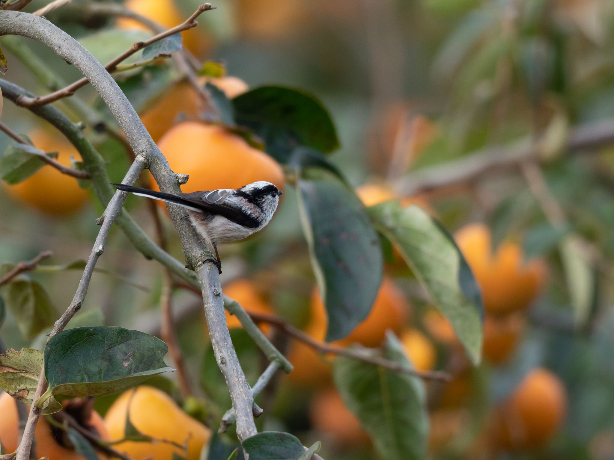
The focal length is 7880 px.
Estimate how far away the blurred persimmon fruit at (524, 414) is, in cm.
631.3
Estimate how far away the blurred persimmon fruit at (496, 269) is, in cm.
614.4
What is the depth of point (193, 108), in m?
5.832
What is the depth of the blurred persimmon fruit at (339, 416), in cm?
640.6
